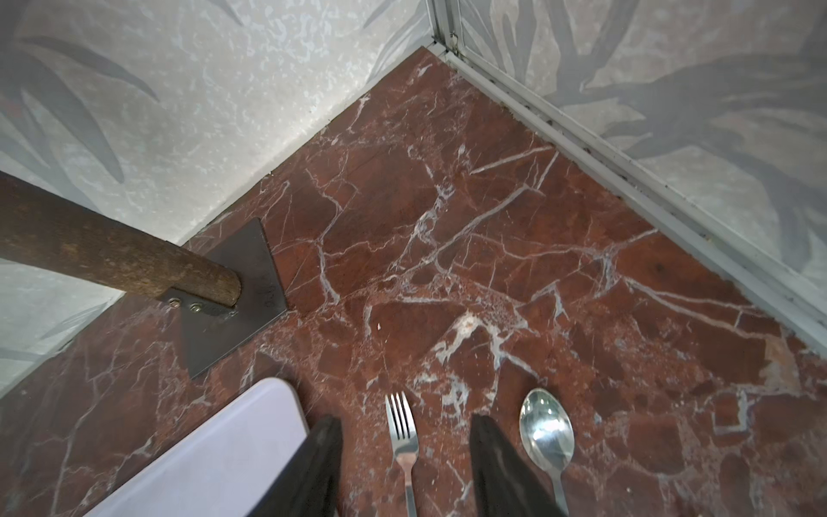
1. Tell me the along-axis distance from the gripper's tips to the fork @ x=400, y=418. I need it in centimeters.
Looks like 11.0 centimeters.
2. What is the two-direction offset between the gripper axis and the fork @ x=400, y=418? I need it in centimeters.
Go 0.6 centimeters left and 14.6 centimeters down.
